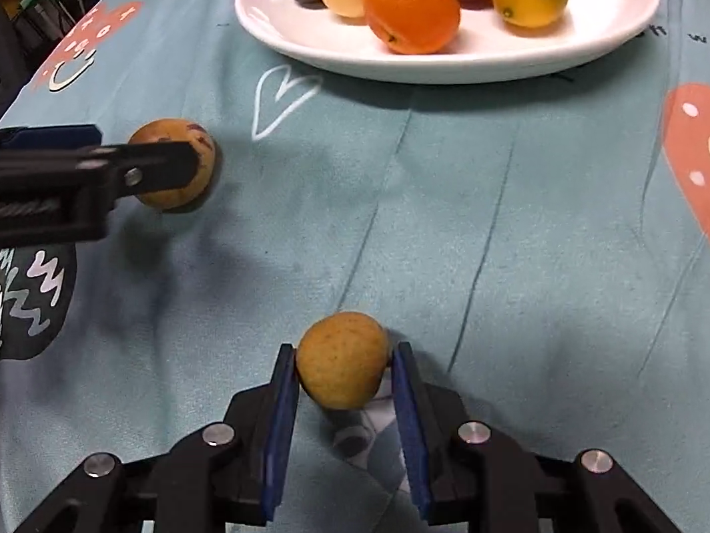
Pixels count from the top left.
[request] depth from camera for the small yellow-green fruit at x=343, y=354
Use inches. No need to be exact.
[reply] 4
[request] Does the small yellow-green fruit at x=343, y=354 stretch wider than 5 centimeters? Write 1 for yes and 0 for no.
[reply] 0
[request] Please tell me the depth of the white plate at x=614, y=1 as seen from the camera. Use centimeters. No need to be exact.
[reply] 16
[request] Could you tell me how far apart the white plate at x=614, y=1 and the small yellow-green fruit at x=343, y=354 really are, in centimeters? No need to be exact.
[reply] 23
